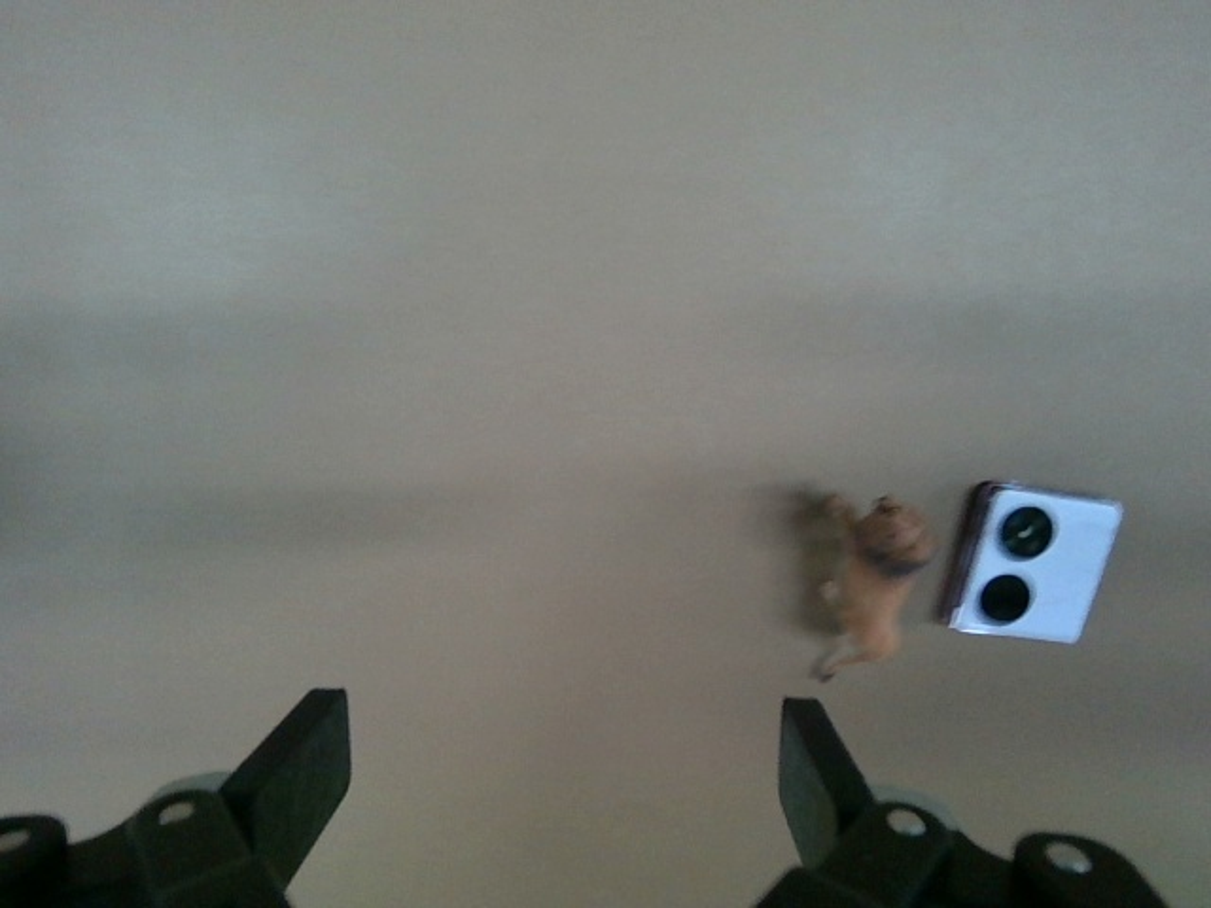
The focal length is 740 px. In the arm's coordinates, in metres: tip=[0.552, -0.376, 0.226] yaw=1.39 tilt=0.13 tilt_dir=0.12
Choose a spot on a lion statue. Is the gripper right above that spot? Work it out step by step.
Lion statue: at (875, 583)
Spot straight below the gripper: (575, 487)
Gap right in the picture: about 0.144 m
Gap up in the picture: about -0.037 m
Picture right, in the arm's axes = (cos(yaw), sin(yaw)) = (cos(1.39), sin(1.39)) = (0.180, 0.984)
Picture up, in the arm's axes = (-sin(yaw), cos(yaw)) = (-0.984, 0.180)
Move = gap right * picture right + gap up * picture up = 0.144 * (0.180, 0.984) + (-0.037) * (-0.984, 0.180) = (0.062, 0.135) m
New position = tip + move = (0.552, -0.376) + (0.062, 0.135) = (0.614, -0.241) m
Length of the move = sqrt(0.062^2 + 0.135^2) = 0.149 m
Lined up (within 0.02 m)? 0.149 >= 0.02, so no
